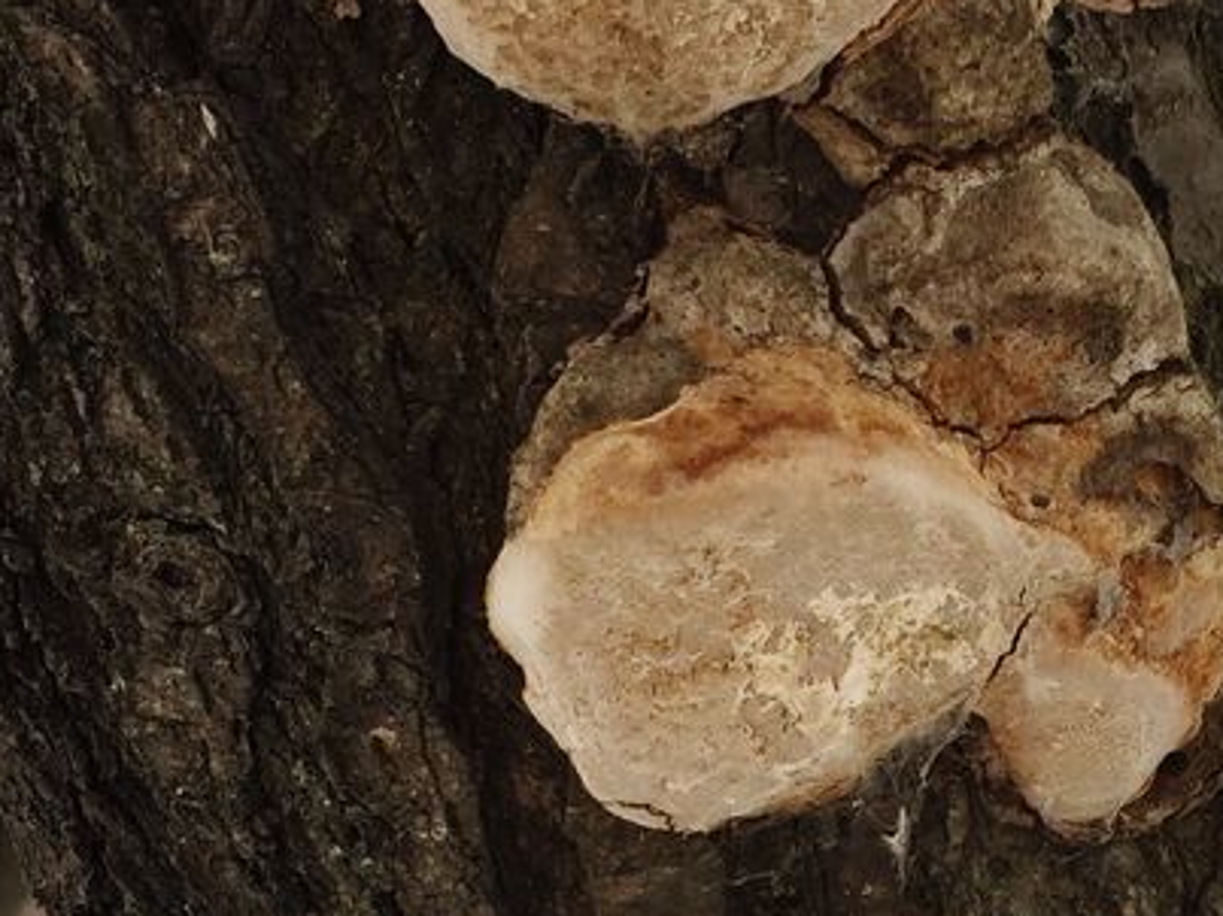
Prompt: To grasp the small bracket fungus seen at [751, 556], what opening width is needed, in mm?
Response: I'd put it at 81 millimeters.

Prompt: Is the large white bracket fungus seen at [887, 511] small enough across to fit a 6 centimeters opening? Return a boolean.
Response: false

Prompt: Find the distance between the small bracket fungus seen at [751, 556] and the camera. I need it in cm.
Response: I'd say 47.7 centimeters.

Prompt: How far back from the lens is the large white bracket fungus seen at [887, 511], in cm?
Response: Roughly 48.2 centimeters from the viewpoint.

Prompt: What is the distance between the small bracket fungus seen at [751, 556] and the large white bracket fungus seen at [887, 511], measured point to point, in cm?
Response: Just about 2.0 centimeters.

